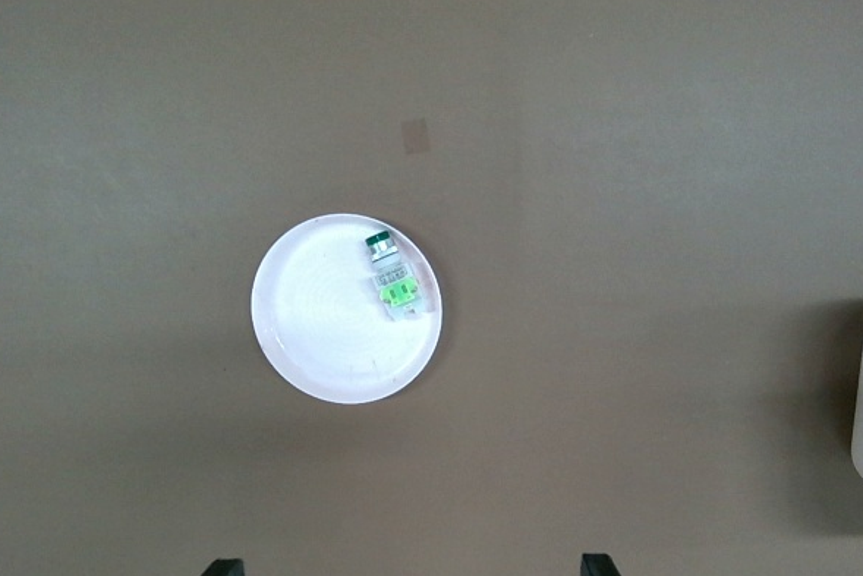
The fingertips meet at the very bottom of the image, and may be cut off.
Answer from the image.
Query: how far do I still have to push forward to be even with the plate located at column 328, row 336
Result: 406 mm
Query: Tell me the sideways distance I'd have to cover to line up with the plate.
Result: Left: 114 mm
